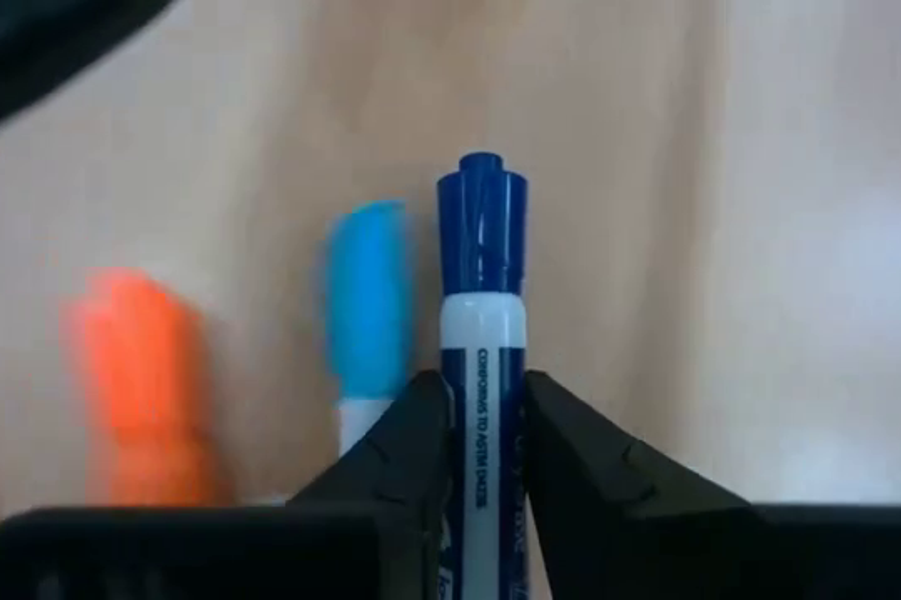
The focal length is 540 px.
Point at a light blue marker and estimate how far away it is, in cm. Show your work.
Location: (364, 299)
Edge pixels: (327, 328), (411, 328)
Span in pixels = 411 - 327 = 84 px
Real span ≈ 1.6 cm
Depth = focal length × real span / span in pixels = 540 × 1.6 / 84 = 10.3 cm
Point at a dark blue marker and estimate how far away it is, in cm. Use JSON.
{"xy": [479, 317], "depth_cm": 9.3}
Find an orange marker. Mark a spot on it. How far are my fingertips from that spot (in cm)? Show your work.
Where the fingertips would meet: pixel (485, 399), depth ≈ 11.0 cm
Orange marker: pixel (140, 375), depth ≈ 9.4 cm
Forward = object depth - fingertip depth = 9.4 - 11.0 = -1.6 cm
Right of the fingertips ≈ -6.2 cm
Down from the fingertips ≈ -0.7 cm
Distance = √(forward² + right² + down²) = √((-1.6)² + (-6.2)² + (-0.7)²) = 6.4 cm
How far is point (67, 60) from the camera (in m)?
0.110
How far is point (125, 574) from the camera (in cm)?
3.7
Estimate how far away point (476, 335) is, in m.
0.092
